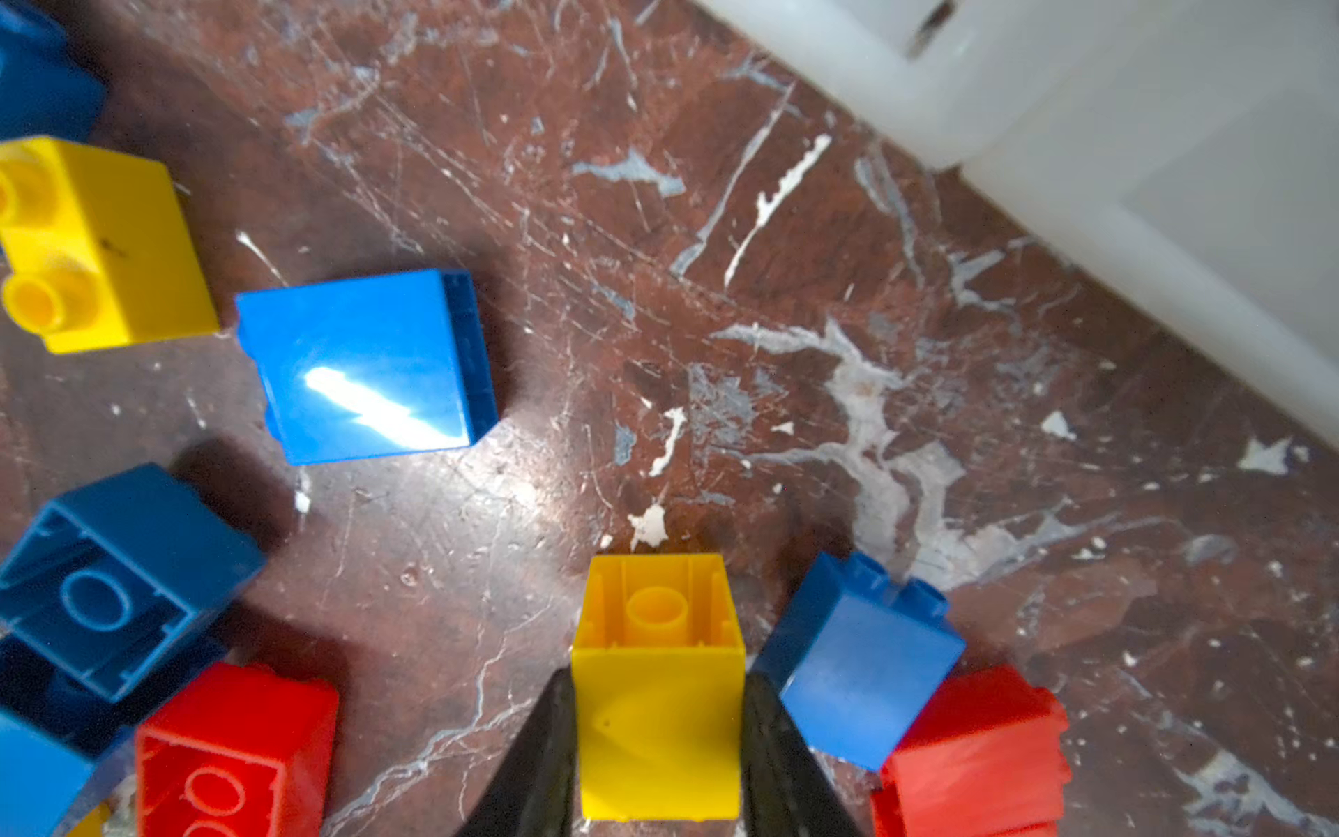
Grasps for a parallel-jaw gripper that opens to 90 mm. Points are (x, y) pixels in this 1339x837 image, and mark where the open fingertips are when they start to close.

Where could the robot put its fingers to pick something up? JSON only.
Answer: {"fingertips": [[345, 216], [414, 490]]}

